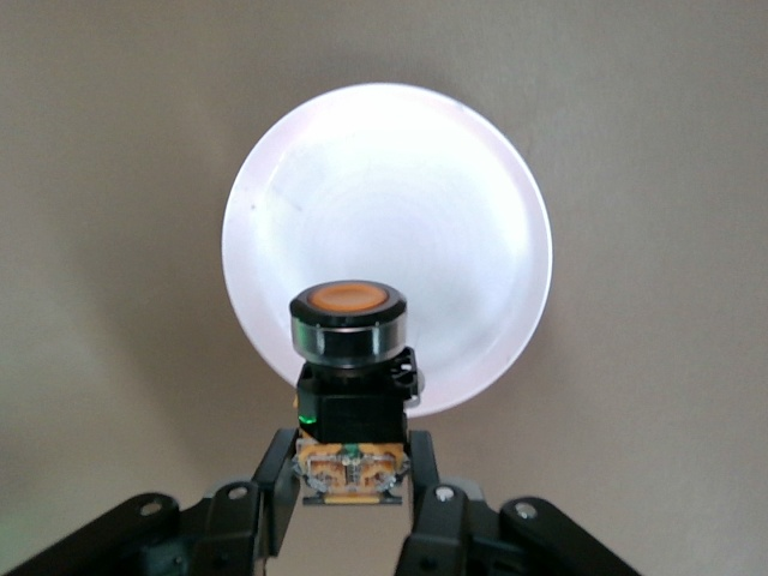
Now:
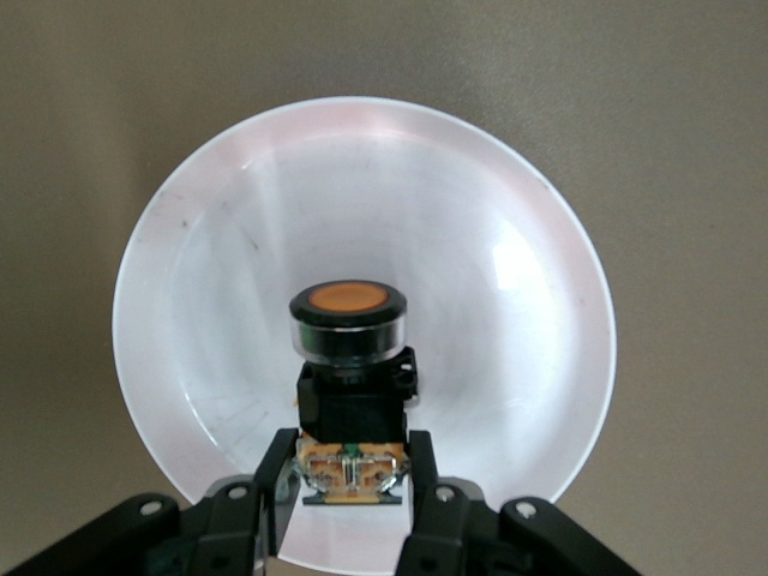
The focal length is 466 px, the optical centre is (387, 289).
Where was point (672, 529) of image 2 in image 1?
[652, 335]
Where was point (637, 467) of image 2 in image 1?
[608, 292]
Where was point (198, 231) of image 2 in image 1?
[263, 208]
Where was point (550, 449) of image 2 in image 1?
[531, 290]
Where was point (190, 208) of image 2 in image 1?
[254, 194]
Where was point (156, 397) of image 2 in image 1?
[263, 325]
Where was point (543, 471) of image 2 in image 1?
[530, 306]
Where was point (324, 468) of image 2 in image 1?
moved
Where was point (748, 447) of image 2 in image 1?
[686, 253]
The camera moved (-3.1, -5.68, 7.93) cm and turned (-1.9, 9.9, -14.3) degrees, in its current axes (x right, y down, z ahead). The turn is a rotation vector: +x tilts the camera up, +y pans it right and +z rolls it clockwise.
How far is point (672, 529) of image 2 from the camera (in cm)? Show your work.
In image 1: (652, 335)
Lens distortion: small
With the camera's turn undone = (652, 335) rotated by (1.9, -9.9, 14.3) degrees = (538, 366)
Disparity in y = 366 − 529 = -163 px
Pixels from centre = 366 − 289 = 77 px
Depth = (focal length × move down − pixels from centre × move ahead) ÷ disparity = (466 × (-5.68) − 77 × 7.93) ÷ (-163) = (-2646.88 − 610.61) ÷ (-163) = -3257.49 ÷ (-163) = 20.0 cm
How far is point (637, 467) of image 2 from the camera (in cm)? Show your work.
In image 1: (608, 292)
Lens distortion: small
With the camera's turn undone = (608, 292) rotated by (1.9, -9.9, 14.3) degrees = (511, 318)
Disparity in y = 318 − 467 = -149 px
Pixels from centre = 318 − 289 = 29 px
Depth = (focal length × move down − pixels from centre × move ahead) ÷ disparity = (466 × (-5.68) − 29 × 7.93) ÷ (-149) = (-2646.88 − 229.97) ÷ (-149) = -2876.85 ÷ (-149) = 19.3 cm
